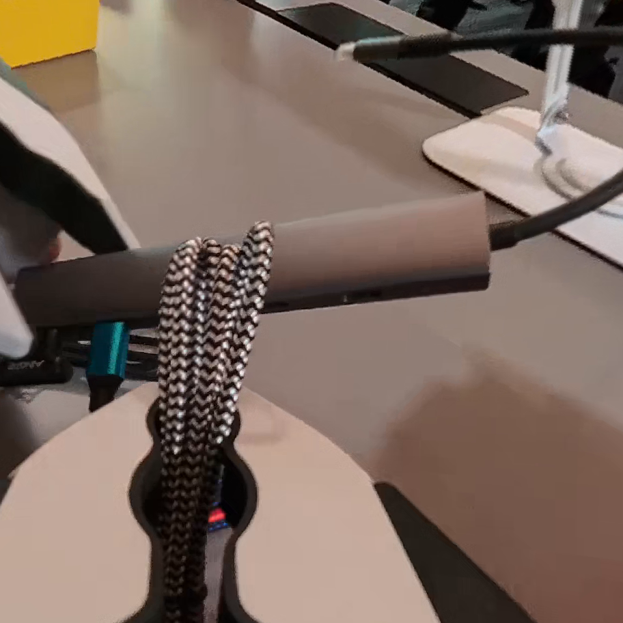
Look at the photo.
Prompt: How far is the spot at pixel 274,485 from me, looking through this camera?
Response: 9.2cm

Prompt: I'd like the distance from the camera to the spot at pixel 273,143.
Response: 43.6cm

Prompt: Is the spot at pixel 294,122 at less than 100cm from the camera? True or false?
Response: true

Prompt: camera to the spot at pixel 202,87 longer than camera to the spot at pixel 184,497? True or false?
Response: true

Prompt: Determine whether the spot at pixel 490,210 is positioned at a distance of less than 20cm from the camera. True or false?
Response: false

